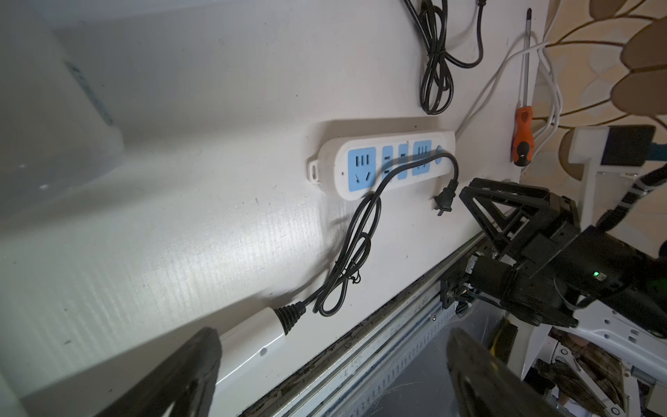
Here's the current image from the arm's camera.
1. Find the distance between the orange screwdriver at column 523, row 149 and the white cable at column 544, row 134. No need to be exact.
about 147 millimeters
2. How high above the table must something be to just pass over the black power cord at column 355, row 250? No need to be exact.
about 33 millimeters
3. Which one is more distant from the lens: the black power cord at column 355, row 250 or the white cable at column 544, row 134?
the white cable
